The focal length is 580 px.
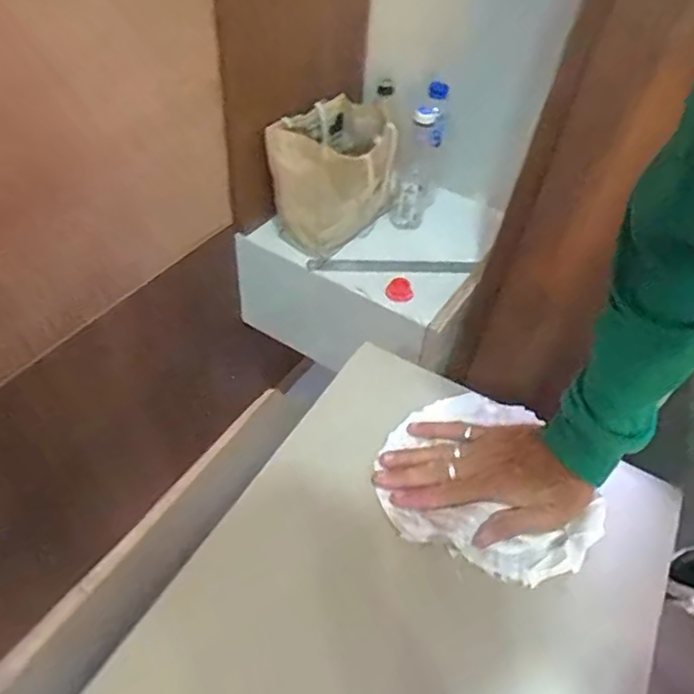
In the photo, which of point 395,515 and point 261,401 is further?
point 261,401

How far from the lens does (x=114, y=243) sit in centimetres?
76.2

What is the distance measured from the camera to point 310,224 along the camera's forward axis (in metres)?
0.89

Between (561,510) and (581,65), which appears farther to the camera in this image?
(581,65)

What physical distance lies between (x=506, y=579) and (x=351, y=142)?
29.57 inches

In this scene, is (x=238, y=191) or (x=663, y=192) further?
(x=238, y=191)

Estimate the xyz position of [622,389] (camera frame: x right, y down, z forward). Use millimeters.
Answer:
(208, 32, 439)

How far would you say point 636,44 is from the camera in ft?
1.96

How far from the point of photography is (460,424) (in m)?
0.52

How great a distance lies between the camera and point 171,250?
0.84 m

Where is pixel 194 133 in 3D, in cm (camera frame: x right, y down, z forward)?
(-20.7, -29.1, 78.7)

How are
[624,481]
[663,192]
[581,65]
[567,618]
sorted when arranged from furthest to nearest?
[581,65] → [624,481] → [567,618] → [663,192]

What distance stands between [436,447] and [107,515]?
0.76 metres

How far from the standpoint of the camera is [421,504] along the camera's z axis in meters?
0.47

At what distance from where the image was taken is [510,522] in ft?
1.48

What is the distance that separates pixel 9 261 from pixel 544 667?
0.65m

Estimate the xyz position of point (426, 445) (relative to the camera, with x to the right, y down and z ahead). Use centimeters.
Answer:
(6.9, 8.6, 50.7)

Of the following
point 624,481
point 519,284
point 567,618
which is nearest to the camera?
point 567,618

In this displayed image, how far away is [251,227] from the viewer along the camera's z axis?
949 mm

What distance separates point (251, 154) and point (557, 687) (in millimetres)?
780

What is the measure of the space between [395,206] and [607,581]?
69.3cm

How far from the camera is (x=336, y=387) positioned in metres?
0.56

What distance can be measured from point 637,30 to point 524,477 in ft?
1.55
